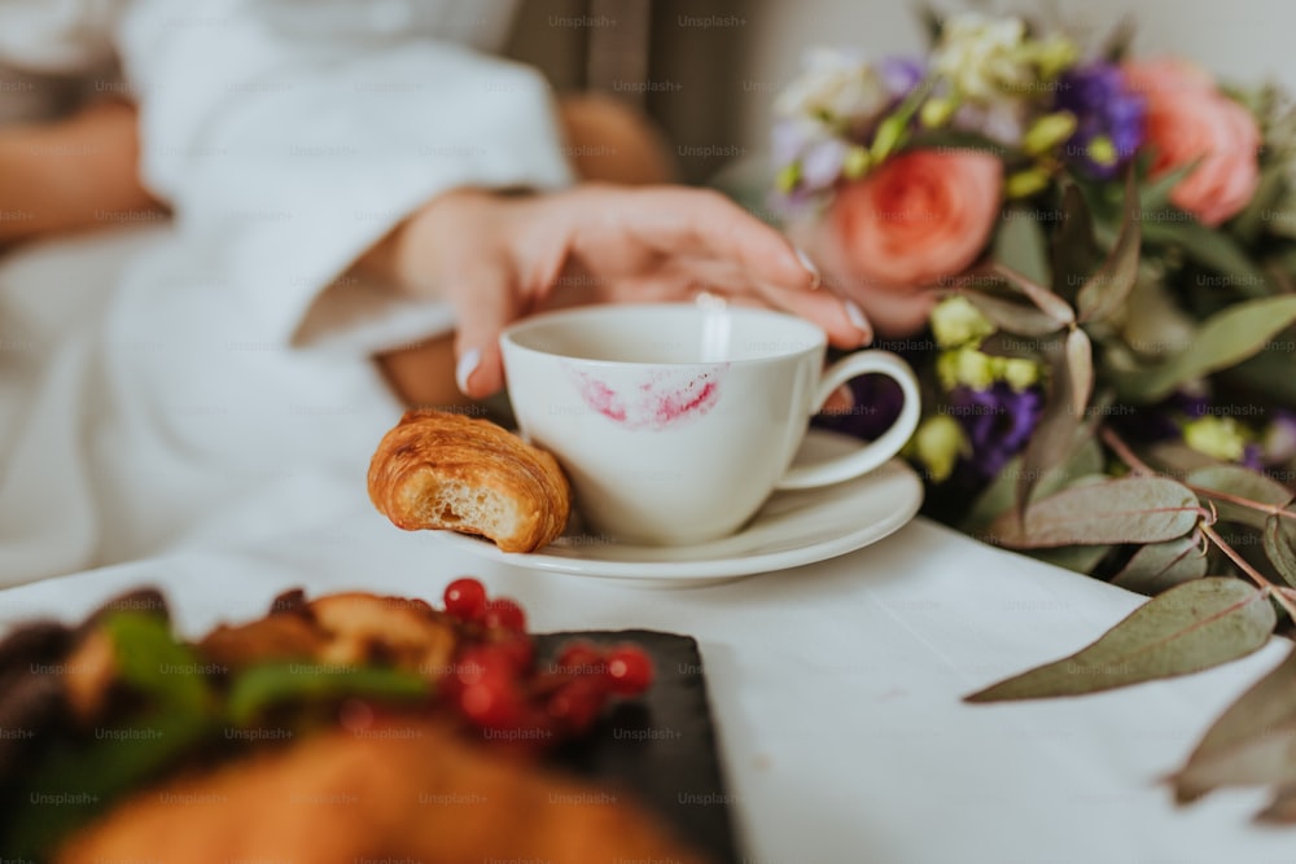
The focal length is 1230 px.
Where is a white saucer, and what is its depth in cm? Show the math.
Pixel: (751, 545)
Endpoints: (447, 542), (922, 495)
Apparent size = √((922 − 447)² + (542 − 495)²) = 477 px
Physical size ≈ 14.4 cm
Depth = focal length × physical size ÷ apparent size = 1230 × 14.4 ÷ 477 = 37.1 cm
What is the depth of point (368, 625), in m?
0.276
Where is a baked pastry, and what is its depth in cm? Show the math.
Pixel: (468, 479)
Endpoints: (375, 454), (569, 511)
Apparent size = √((569 − 375)² + (511 − 454)²) = 202 px
Physical size ≈ 5.5 cm
Depth = focal length × physical size ÷ apparent size = 1230 × 5.5 ÷ 202 = 33.5 cm
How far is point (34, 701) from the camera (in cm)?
24.5
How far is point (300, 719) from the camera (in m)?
0.245
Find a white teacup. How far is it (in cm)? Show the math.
Pixel: (683, 409)
Endpoints: (512, 402), (916, 425)
Apparent size = √((916 − 512)² + (425 − 402)²) = 405 px
Physical size ≈ 12.3 cm
Depth = focal length × physical size ÷ apparent size = 1230 × 12.3 ÷ 405 = 37.4 cm
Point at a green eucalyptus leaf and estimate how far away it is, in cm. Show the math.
Pixel: (1156, 641)
Endpoints: (970, 701), (1270, 602)
Apparent size = √((1270 − 970)² + (701 − 602)²) = 316 px
Physical size ≈ 8.0 cm
Depth = focal length × physical size ÷ apparent size = 1230 × 8.0 ÷ 316 = 31.1 cm
